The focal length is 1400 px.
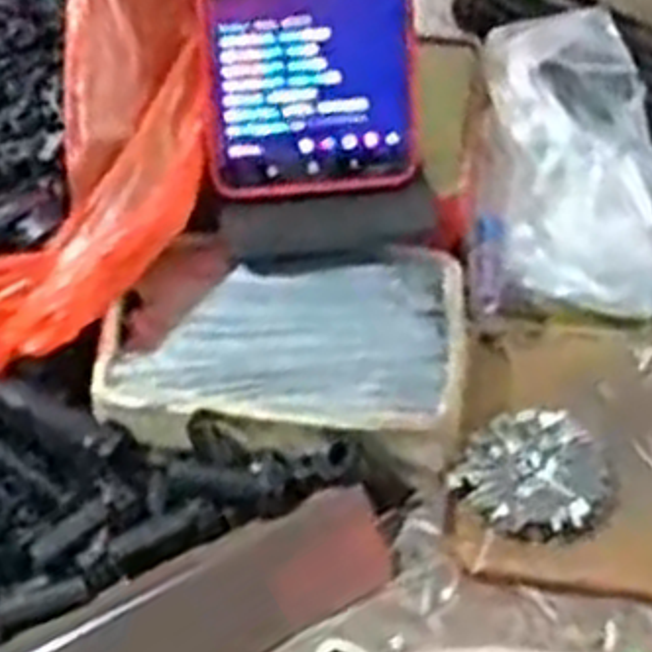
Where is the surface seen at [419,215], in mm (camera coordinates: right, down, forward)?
(35, -42, 533)

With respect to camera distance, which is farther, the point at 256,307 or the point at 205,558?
the point at 256,307

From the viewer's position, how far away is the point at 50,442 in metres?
0.482

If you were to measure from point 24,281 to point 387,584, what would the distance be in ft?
0.525

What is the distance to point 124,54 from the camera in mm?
491

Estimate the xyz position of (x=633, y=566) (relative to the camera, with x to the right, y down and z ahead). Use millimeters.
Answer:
(102, 80, 488)

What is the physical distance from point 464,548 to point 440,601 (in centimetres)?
2.0

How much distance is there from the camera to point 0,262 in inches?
18.60

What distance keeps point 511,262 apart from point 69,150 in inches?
7.12

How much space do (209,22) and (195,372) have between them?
0.416 feet

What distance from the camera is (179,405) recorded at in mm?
485

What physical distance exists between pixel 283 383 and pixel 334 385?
18 millimetres

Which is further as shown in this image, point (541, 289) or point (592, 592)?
point (541, 289)

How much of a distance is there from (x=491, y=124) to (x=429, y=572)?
0.598 ft

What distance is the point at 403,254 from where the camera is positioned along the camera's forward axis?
0.532 meters

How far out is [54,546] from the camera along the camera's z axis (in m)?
0.464

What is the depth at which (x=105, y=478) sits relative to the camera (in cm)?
47.6

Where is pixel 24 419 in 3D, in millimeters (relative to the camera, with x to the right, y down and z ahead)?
(-105, 33, 482)

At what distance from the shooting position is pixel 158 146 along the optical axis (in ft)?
1.621

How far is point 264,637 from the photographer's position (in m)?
0.472

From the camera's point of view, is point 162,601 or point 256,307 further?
point 256,307
